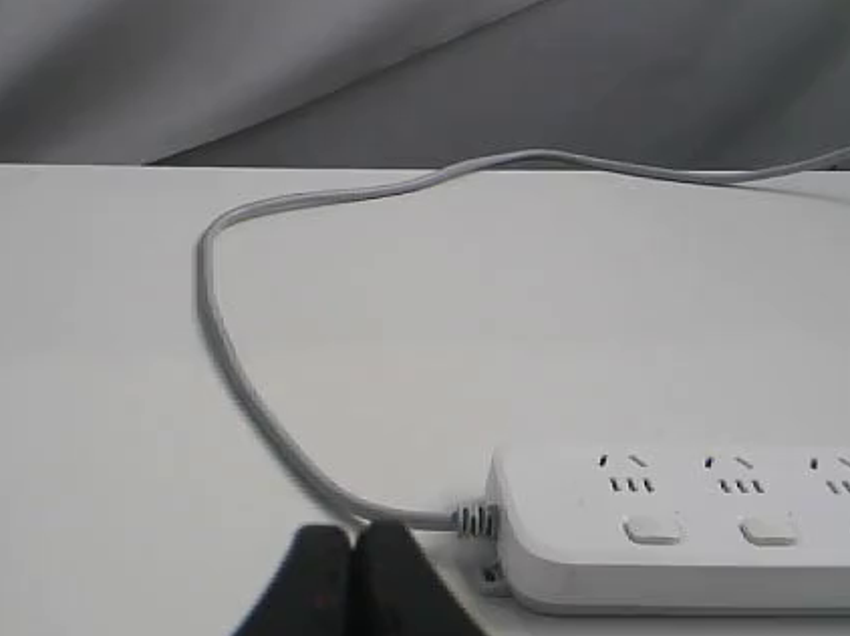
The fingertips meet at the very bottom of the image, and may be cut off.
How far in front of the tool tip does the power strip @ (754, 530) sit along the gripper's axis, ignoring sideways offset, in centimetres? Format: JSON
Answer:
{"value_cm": 19.8}
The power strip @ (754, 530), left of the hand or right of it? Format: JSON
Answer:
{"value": "right"}
